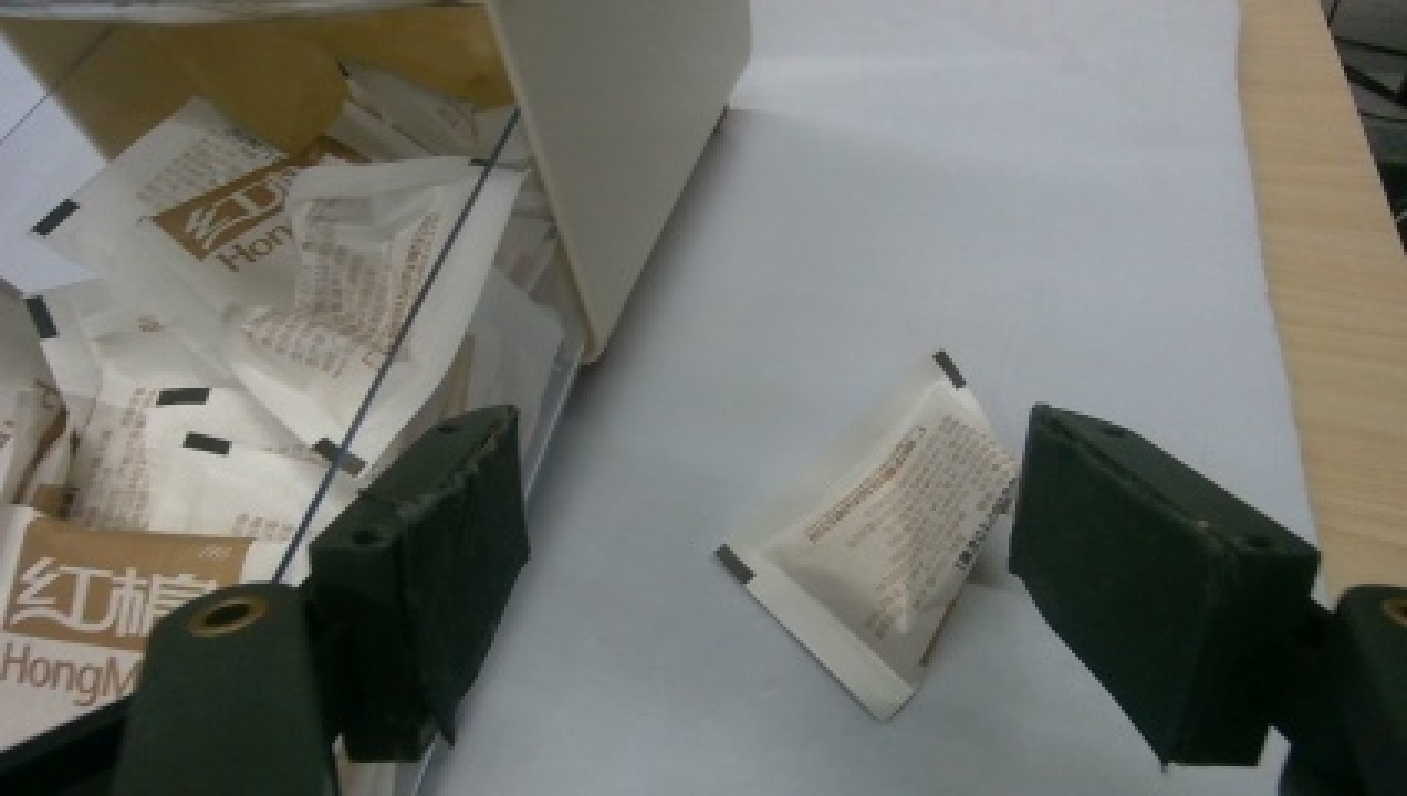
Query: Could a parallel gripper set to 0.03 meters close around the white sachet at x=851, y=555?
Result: no
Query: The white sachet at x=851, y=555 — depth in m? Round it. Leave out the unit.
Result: 0.15
